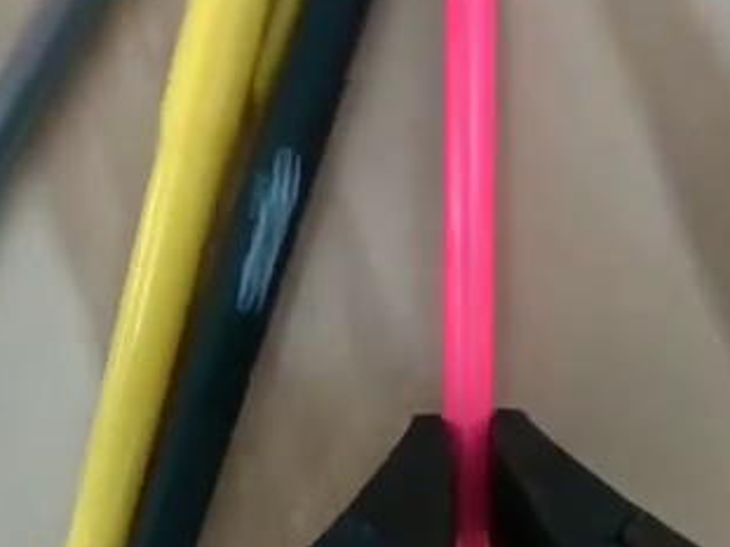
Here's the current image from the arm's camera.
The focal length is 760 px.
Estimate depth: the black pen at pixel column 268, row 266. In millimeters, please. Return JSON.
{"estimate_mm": 107}
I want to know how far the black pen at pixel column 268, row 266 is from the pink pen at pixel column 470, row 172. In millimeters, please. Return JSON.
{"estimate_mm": 31}
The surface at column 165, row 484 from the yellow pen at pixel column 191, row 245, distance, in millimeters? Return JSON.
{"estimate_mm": 35}
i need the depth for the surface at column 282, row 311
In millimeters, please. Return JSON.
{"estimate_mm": 111}
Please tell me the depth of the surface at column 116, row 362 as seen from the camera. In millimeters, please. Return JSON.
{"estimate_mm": 109}
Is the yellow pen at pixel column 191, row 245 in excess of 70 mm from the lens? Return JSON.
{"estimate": true}
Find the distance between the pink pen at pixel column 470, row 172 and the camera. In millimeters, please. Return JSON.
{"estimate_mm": 102}
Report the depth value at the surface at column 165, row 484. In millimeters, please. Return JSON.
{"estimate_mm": 110}
